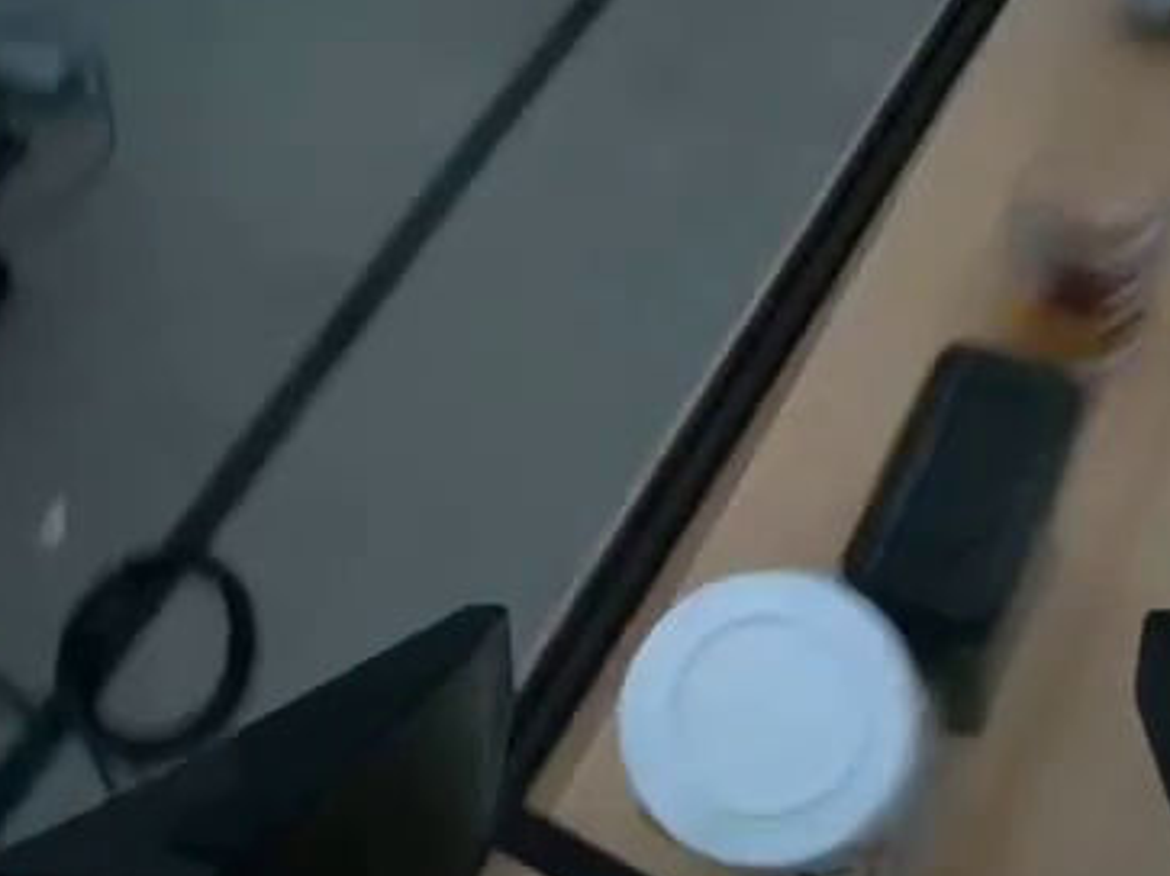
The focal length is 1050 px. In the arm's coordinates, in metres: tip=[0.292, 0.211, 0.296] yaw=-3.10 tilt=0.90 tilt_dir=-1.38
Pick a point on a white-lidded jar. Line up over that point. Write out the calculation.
White-lidded jar: pixel (775, 710)
Where the gripper would land: (869, 771)
Gap right in the image ≈ -0.013 m
Gap up in the image ≈ 0.009 m
Image right, in the arm's axes = (cos(yaw), sin(yaw)) = (cos(-3.10), sin(-3.10)) = (-0.999, -0.042)
Image up, in the arm's axes = (-sin(yaw), cos(yaw)) = (0.042, -0.999)
Move = gap right × image right + gap up × image up = -0.013 × (-0.999, -0.042) + 0.009 × (0.042, -0.999) = (0.013, -0.008) m
Target = tip + move = (0.292, 0.211) + (0.013, -0.008) = (0.305, 0.203) m
Length of the move = √(0.013² + (-0.008)²) = 0.015 m
Already lined up (within 0.02 m)? 0.015 < 0.02, so yes
